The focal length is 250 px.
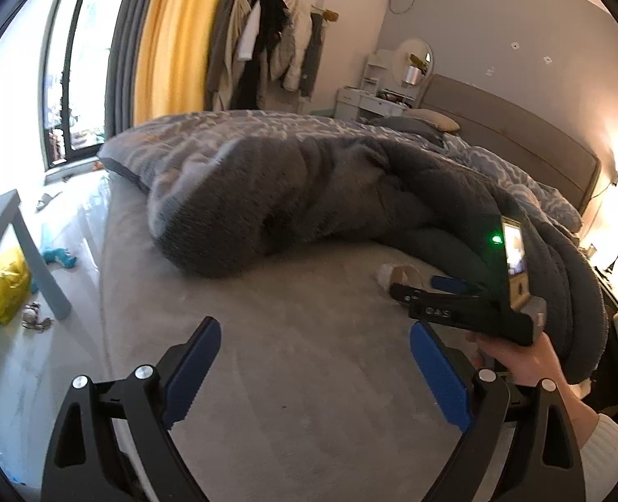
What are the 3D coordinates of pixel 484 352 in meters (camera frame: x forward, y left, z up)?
(0.167, -0.151, -0.088)

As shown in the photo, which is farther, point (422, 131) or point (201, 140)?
point (422, 131)

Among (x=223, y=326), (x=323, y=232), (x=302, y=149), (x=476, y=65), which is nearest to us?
(x=223, y=326)

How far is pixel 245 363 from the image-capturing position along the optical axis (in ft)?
0.657

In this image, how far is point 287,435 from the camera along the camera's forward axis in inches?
6.04

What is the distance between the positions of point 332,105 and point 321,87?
23.0cm

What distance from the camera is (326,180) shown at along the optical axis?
0.303m

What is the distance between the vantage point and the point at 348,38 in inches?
67.18

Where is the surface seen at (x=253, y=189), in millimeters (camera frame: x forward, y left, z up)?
(232, 53, 58)

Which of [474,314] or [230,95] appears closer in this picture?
[474,314]

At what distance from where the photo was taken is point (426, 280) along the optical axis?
368mm

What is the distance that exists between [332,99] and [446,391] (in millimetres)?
2533

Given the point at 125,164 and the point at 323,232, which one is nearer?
the point at 323,232

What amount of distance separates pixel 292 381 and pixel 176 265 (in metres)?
0.172

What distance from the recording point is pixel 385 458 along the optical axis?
5.68 inches

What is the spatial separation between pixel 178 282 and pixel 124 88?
64.44 inches

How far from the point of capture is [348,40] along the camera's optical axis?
1721mm

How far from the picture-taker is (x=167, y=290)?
0.801 feet

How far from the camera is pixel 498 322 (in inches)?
6.01

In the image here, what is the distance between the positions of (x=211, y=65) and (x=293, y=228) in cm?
151.3

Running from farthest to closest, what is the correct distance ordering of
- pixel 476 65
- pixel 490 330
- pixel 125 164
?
1. pixel 476 65
2. pixel 125 164
3. pixel 490 330

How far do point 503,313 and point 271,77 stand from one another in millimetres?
2073

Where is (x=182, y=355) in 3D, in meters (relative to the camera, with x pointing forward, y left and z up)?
(0.086, 0.050, -0.041)
